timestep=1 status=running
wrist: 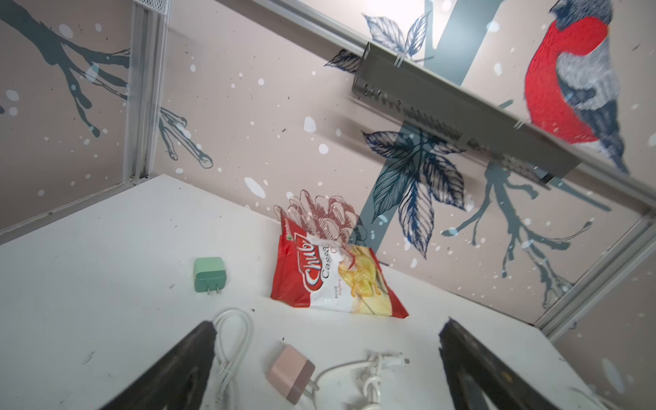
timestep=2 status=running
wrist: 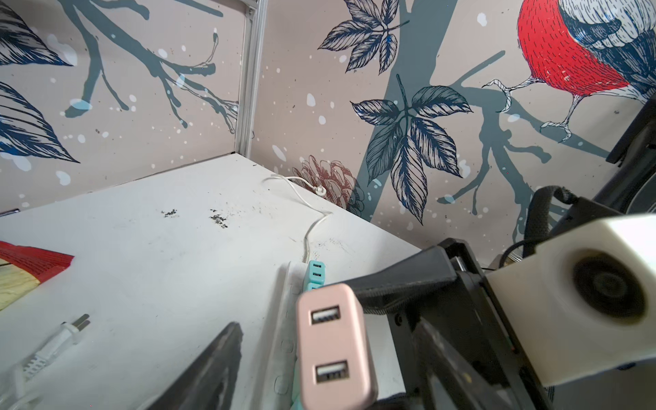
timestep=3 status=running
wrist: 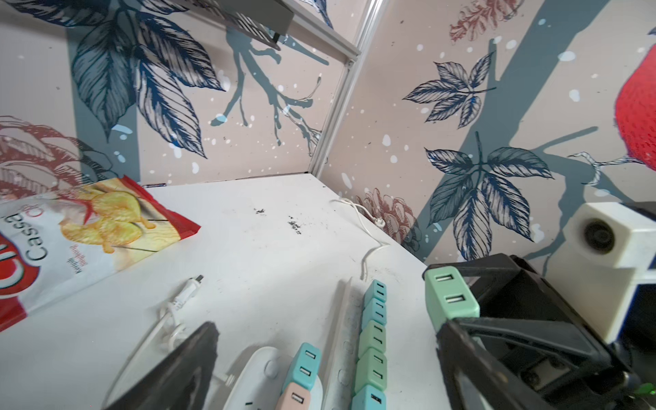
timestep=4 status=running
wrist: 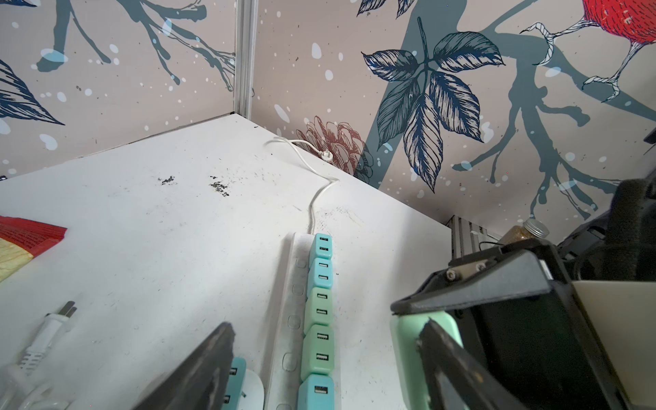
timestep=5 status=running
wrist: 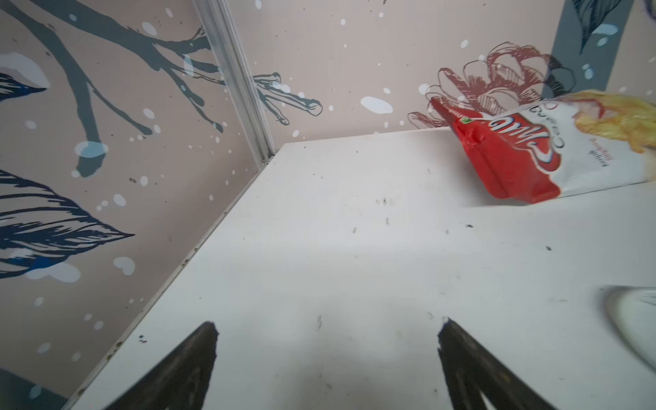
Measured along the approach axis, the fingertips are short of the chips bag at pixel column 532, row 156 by 163mm.
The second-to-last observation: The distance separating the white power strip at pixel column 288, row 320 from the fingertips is 218mm.
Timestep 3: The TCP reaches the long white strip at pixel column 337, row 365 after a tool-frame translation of 17mm right, 237mm down and 122mm forward.
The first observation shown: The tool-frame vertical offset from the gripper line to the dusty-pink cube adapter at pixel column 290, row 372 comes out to 213mm down.
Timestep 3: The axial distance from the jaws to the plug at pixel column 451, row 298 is 55mm.
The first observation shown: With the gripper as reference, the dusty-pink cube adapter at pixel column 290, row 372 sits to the left.
